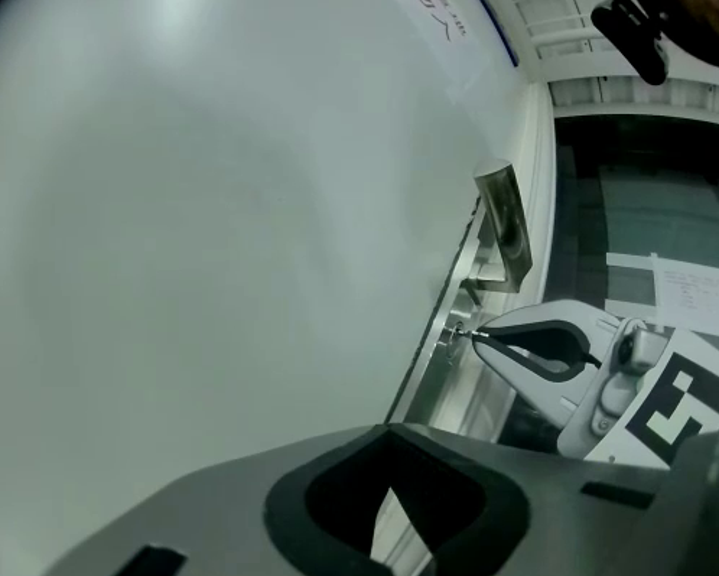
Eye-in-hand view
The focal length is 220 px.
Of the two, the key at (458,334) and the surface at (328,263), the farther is the key at (458,334).
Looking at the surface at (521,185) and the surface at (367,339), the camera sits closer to the surface at (367,339).
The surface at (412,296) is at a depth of 171 millimetres.
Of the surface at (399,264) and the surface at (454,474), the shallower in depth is the surface at (454,474).
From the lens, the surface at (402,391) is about 171 millimetres away.
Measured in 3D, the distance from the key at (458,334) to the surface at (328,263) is 151 millimetres.
